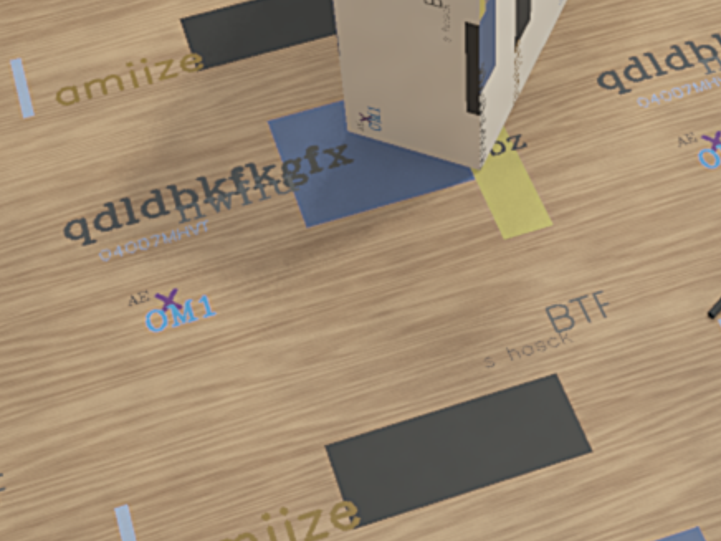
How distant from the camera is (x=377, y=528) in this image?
50.4 centimetres

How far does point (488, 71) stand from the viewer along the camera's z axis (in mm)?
559

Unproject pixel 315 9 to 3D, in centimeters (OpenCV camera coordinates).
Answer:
(-2.1, -12.0, 65.8)

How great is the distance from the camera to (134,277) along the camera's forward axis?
57.6 cm

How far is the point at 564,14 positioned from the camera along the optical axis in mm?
646

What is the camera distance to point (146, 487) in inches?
20.49

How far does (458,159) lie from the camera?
595 millimetres

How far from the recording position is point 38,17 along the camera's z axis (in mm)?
667

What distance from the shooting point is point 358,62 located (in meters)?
0.574

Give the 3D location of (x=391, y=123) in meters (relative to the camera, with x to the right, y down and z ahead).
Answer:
(0.013, -0.061, 0.596)

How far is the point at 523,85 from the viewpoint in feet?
2.036
